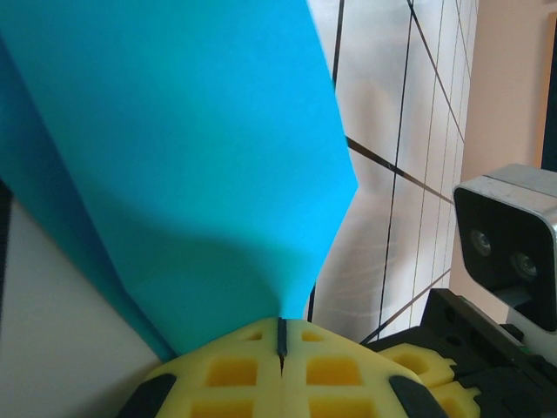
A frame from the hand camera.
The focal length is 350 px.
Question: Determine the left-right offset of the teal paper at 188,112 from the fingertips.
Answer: Left by 1.8 cm

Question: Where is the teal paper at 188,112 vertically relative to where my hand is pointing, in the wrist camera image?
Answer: Up by 6.0 cm

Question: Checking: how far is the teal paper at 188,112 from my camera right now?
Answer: 6.3 cm

